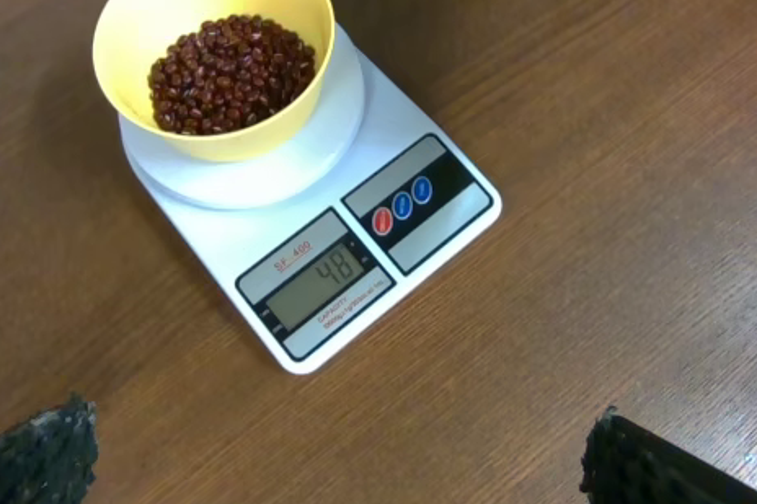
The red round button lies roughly 20.6 cm from the fingertips.
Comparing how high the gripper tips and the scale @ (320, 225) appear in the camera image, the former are lower.
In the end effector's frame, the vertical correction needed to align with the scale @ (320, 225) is 4.3 cm down.
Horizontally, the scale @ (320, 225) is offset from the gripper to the left.
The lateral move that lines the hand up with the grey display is 0.9 cm to the left.
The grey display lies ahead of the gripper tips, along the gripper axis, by 18.0 cm.
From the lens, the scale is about 29.1 cm away.
